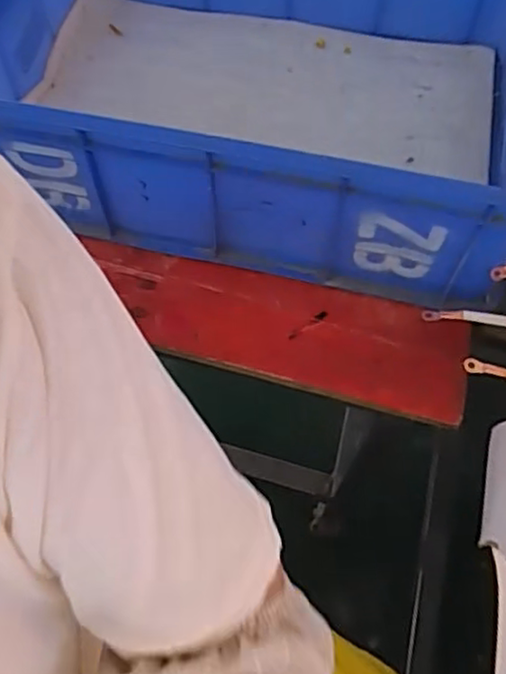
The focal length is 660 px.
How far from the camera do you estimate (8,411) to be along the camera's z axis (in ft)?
0.584

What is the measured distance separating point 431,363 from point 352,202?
0.181 metres

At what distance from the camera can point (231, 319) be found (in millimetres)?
678

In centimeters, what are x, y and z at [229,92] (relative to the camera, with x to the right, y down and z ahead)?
(-3.2, -32.8, 83.8)

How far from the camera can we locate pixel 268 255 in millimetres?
684

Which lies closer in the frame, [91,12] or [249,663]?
[249,663]

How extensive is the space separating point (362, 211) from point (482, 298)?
17.6 cm

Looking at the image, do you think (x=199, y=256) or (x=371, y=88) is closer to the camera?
(x=199, y=256)

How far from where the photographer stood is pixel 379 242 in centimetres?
62.5

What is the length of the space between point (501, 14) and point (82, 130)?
1.877ft

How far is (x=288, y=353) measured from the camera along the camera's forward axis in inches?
26.25

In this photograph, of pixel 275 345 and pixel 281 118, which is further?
pixel 281 118

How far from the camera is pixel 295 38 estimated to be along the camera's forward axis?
2.766ft

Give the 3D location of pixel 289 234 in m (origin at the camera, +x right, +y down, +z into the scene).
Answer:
(0.035, -0.104, 0.644)

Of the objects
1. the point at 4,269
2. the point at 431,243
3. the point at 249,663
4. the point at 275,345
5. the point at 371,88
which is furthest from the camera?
the point at 371,88

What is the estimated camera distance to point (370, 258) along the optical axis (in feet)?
2.146

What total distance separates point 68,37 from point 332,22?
362 millimetres

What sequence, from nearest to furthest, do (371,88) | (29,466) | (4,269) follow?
(4,269) < (29,466) < (371,88)

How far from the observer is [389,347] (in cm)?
66.8

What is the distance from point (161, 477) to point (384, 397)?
1.455ft

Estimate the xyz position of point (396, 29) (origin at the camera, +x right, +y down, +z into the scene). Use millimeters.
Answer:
(195, -419, 851)

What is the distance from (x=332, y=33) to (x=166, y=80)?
0.235 m

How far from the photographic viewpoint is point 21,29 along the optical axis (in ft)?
2.303
